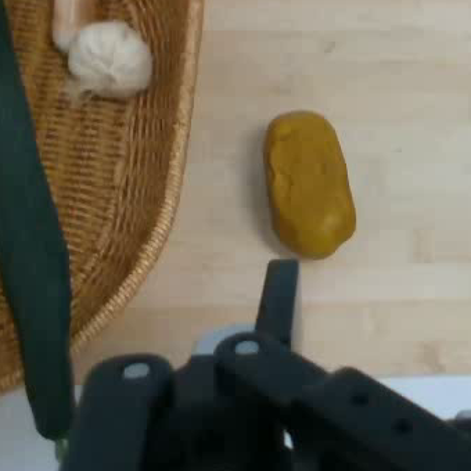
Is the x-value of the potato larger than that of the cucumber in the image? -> Yes.
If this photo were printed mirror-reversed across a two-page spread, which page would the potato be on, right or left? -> Left.
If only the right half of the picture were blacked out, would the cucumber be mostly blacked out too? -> No.
